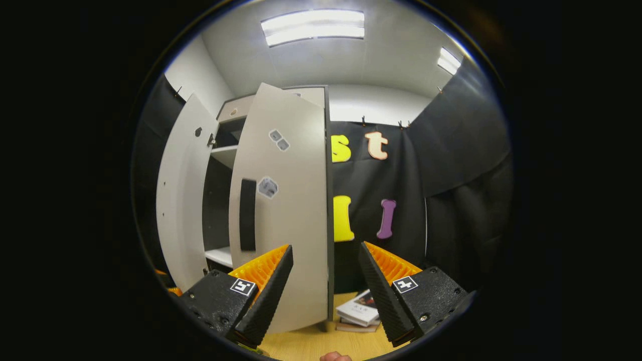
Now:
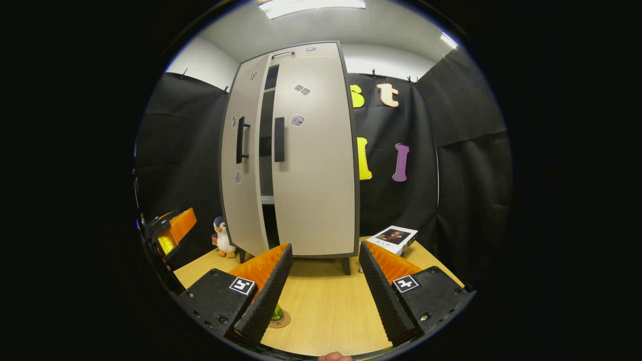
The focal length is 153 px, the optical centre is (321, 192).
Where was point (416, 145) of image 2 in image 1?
[403, 199]
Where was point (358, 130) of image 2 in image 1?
[339, 187]
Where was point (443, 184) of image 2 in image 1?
[431, 236]
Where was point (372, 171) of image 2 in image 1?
[354, 231]
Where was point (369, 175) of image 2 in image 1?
[351, 236]
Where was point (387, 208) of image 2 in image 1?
hidden
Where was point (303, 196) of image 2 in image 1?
hidden
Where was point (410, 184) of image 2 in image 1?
[395, 241]
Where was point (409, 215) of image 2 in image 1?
hidden
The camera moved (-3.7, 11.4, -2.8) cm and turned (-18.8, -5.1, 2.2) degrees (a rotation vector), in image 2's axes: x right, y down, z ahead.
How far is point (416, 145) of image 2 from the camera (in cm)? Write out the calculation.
In image 1: (403, 199)
Lens distortion: too large to triangulate
Depth by eye: about 82.4 cm
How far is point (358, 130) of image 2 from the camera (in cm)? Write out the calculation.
In image 1: (339, 187)
Lens distortion: too large to triangulate
Depth by eye: about 83.5 cm
